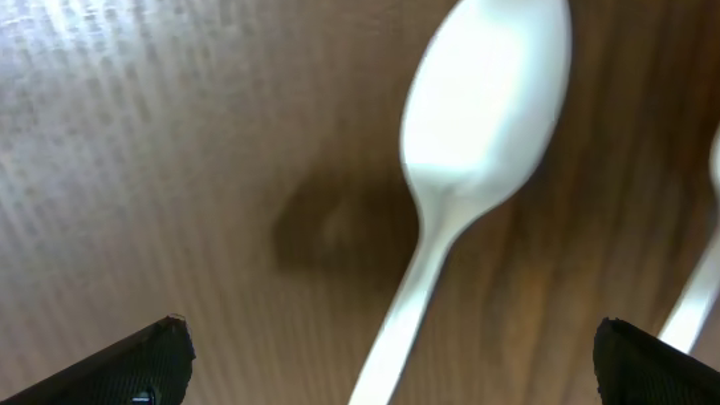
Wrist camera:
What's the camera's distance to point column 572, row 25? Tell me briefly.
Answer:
It's roughly 97 mm from the lens.
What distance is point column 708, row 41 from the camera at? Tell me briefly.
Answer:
100 mm from the camera.
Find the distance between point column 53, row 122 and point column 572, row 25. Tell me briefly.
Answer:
Around 123 mm, point to point.
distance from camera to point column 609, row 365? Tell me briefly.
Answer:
Its depth is about 86 mm.
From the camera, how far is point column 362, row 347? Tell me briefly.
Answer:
Around 138 mm.
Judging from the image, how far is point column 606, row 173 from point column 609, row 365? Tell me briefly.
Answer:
I get 54 mm.
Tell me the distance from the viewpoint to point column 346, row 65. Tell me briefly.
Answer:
100 mm from the camera.
